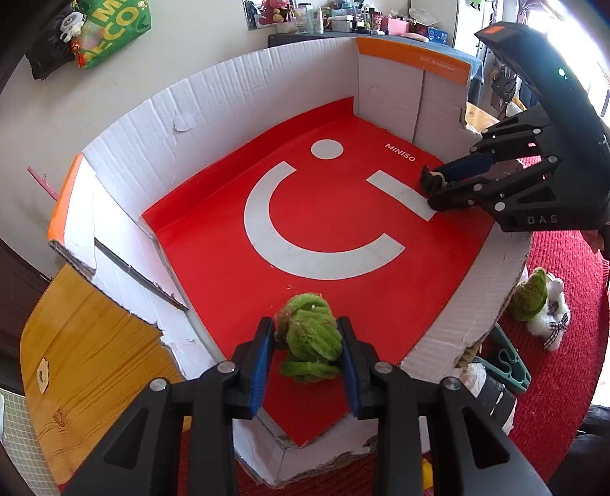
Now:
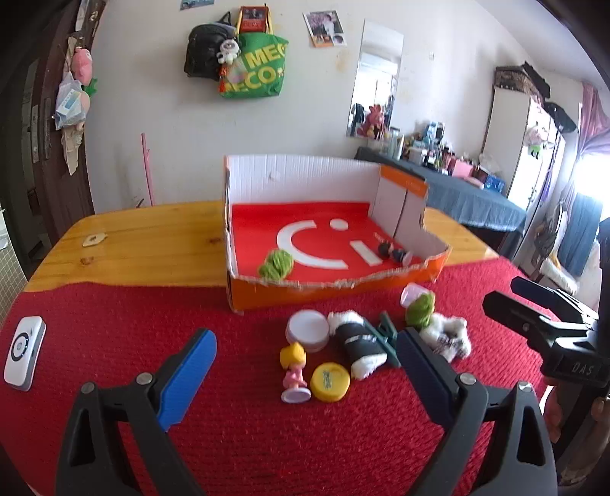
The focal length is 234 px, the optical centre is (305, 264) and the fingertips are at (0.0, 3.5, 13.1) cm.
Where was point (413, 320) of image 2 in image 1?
[525, 316]
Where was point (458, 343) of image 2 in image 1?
[564, 319]
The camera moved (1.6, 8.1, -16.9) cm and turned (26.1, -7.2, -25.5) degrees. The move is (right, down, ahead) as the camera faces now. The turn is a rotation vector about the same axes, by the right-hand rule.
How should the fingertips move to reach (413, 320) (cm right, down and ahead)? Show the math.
Same point in image 1: (525, 316)
Lens distortion: too large to triangulate
Depth ≈ 21.5 cm
Right of the camera ≈ 11.0 cm
Down from the camera ≈ 5.7 cm
From the fingertips = (right, down, depth) - fingertips = (11.0, 5.7, 21.5) - (0.0, 3.5, 13.1) = (11.0, 2.2, 8.4) cm
If I closed now, would that point be between the fingertips? no
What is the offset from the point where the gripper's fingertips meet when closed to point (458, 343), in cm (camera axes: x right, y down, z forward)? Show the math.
Same point in image 1: (564, 319)
Lens distortion: too large to triangulate
Depth ≈ 18.9 cm
Right of the camera ≈ 15.3 cm
Down from the camera ≈ 7.8 cm
From the fingertips = (right, down, depth) - fingertips = (15.3, 7.8, 18.9) - (0.0, 3.5, 13.1) = (15.3, 4.3, 5.8) cm
If I closed now, would that point be between the fingertips? no
